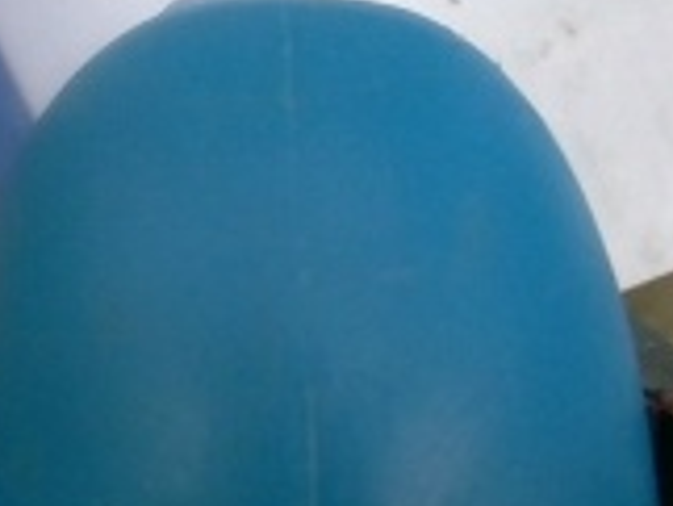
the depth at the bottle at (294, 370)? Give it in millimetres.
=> Approximately 68 mm
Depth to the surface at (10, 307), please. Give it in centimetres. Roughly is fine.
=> Approximately 7 cm
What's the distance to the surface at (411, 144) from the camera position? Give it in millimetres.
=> Approximately 82 mm
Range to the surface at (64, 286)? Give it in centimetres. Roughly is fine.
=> Approximately 7 cm
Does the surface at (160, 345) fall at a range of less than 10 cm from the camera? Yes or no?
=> Yes
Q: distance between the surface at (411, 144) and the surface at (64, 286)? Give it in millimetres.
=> Approximately 32 mm
